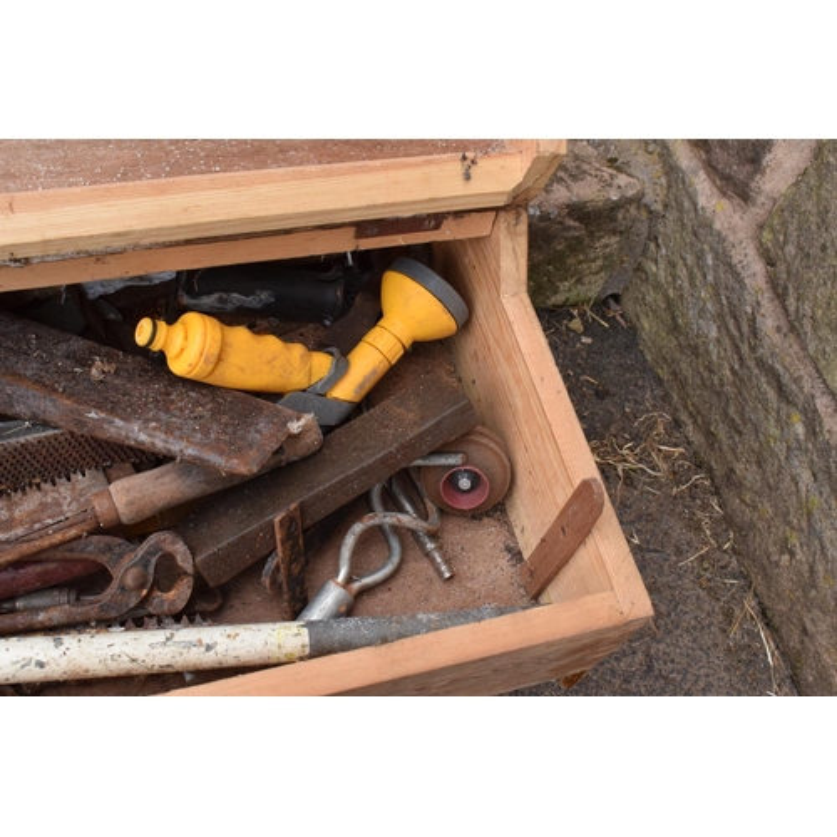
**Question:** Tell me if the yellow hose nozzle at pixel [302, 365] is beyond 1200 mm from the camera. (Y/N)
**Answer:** N

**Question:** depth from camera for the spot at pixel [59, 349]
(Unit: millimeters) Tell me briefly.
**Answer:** Depth: 872 mm.

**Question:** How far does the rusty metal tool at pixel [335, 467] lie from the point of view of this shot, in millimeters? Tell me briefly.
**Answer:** Looks like 888 mm.

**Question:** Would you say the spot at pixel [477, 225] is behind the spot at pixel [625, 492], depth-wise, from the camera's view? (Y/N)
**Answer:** N

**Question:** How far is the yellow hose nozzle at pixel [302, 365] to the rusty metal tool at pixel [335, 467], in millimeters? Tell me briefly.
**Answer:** ~68 mm

